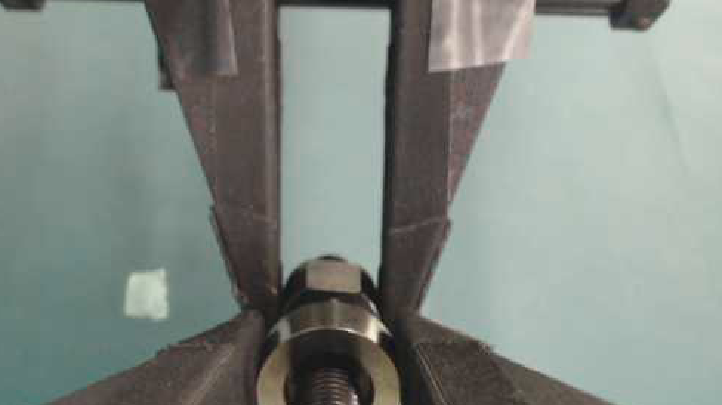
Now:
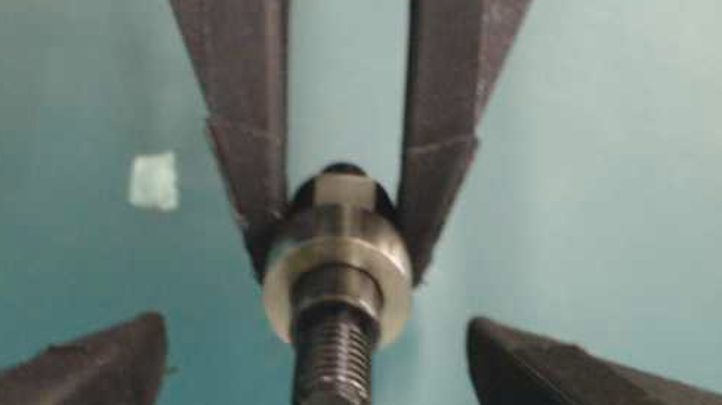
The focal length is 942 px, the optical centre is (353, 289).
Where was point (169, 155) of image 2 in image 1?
[160, 272]
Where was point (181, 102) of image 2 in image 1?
[170, 223]
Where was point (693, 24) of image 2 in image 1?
[633, 147]
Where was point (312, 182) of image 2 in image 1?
[303, 268]
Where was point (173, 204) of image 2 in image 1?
[164, 315]
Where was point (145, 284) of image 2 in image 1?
hidden
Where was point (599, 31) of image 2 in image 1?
[550, 155]
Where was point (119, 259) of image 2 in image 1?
[114, 366]
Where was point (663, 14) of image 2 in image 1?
[606, 138]
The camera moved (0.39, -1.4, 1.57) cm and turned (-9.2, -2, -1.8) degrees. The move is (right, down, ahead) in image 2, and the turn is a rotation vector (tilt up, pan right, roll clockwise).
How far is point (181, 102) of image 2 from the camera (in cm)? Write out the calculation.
In image 1: (170, 223)
Lens distortion: small
Without the rotation = (170, 223) rotated by (9.2, 2, 1.8) degrees = (204, 63)
Disparity in y = 63 - 102 = -39 px
Pixels from centre = 63 - 289 = -226 px
Depth = (focal length × move down - pixels from centre × move ahead) / disparity = (942 × (-1.4) - (-226) × 1.57) / (-39) = (-1318.8 - (-354.82)) / (-39) = -963.98 / (-39) = 24.7 cm
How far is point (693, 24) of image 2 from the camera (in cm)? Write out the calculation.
In image 1: (633, 147)
Lens distortion: small
Without the rotation = (633, 147) rotated by (9.2, 2, 1.8) degrees = (688, -6)
Disparity in y = -6 - 24 = -30 px
Pixels from centre = -6 - 289 = -295 px
Depth = (focal length × move down - pixels from centre × move ahead) / disparity = (942 × (-1.4) - (-295) × 1.57) / (-30) = (-1318.8 - (-463.15)) / (-30) = -855.65 / (-30) = 28.5 cm
